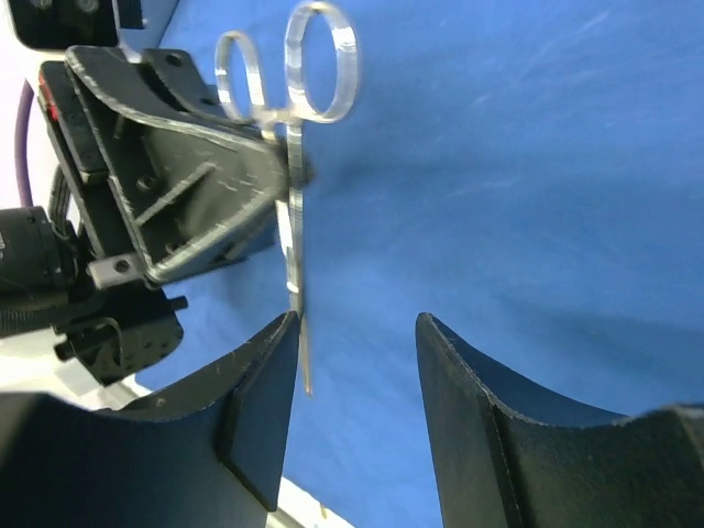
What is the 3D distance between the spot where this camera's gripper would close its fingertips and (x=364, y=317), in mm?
125

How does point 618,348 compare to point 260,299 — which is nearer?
point 618,348

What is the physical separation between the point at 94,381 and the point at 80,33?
0.208 meters

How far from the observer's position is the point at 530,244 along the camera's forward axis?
0.195 metres

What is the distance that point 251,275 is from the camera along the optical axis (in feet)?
1.169

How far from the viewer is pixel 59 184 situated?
0.686 feet

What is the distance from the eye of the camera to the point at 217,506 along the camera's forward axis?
0.231ft

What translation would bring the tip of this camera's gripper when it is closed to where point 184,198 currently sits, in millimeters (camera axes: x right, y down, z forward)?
(-63, -44, 8)

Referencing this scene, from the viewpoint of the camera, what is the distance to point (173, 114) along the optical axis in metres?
0.152

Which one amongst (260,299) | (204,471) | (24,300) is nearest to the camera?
(204,471)

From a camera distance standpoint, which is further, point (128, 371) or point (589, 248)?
point (128, 371)

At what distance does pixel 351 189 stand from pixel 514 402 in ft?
0.690

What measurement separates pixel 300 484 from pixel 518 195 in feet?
0.970

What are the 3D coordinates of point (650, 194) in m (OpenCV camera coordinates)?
(0.109, -0.029, 0.161)

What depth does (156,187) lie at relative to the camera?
170mm

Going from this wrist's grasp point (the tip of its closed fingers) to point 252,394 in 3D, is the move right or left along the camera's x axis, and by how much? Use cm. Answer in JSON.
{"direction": "left", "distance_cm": 2.0}

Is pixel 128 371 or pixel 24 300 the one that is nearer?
pixel 24 300

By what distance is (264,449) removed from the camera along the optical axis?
0.097m

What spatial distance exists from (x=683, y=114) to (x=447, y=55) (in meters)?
0.107

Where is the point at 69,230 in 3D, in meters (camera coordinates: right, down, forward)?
(-0.154, -0.021, 0.226)

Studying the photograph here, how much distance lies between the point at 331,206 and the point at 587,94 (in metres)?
0.158

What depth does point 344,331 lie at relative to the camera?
0.288 metres

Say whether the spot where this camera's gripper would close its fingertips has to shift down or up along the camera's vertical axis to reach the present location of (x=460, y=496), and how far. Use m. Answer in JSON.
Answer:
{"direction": "down", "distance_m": 0.027}

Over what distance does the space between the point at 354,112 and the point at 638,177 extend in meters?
0.157

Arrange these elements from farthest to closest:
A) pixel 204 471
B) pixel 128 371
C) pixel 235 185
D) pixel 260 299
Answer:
1. pixel 260 299
2. pixel 128 371
3. pixel 235 185
4. pixel 204 471

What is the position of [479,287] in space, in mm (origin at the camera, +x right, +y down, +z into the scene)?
(59, 8, 215)

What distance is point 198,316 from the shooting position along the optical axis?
0.435 metres
